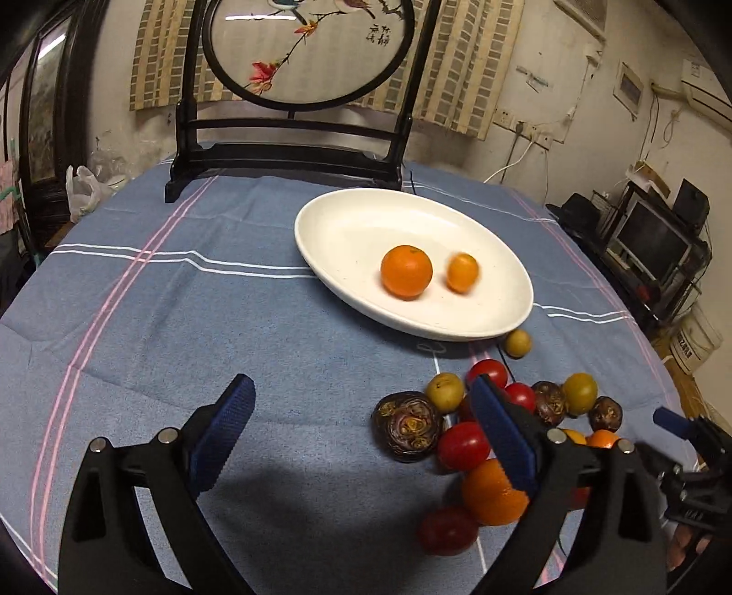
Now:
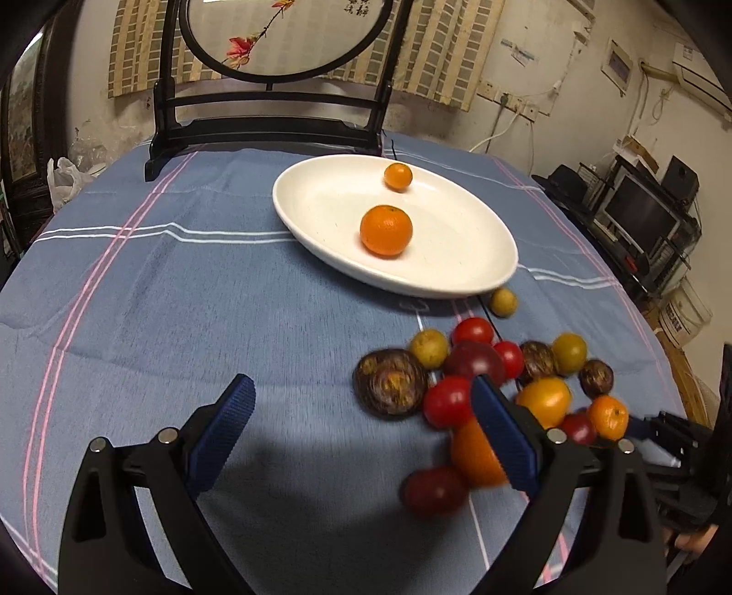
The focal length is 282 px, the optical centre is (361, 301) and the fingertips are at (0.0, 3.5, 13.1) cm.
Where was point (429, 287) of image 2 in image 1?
[447, 330]
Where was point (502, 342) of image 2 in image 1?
[515, 383]
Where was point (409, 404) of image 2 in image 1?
[424, 447]
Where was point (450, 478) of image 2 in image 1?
[461, 518]
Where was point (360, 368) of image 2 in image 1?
[378, 411]
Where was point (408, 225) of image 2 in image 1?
[428, 267]
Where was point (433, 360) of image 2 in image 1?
[449, 405]
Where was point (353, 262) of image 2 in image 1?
[373, 305]
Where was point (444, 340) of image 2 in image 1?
[460, 384]
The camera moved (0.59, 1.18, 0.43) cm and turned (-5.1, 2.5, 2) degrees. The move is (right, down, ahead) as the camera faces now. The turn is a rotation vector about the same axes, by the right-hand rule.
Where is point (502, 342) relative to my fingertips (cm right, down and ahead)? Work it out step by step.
Same point in image 1: (515, 383)
Lens distortion: too large to triangulate
Depth by eye: about 18.4 cm
Right of the camera: about 10.1 cm
Down from the camera: about 2.9 cm
Offset = (right, down, depth) - fingertips = (10.1, 2.9, 18.4) - (0.0, 3.5, 13.1) = (10.1, -0.6, 5.3) cm
Between the fingers? no
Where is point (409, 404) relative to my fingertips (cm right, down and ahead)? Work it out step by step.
Same point in image 1: (424, 447)
Lens distortion: too large to triangulate
Depth by eye: about 14.3 cm
Right of the camera: about 2.6 cm
Down from the camera: about 5.6 cm
Offset = (right, down, depth) - fingertips = (2.6, 5.6, 14.3) - (0.0, 3.5, 13.1) = (2.6, 2.1, 1.2) cm
Between the fingers? no
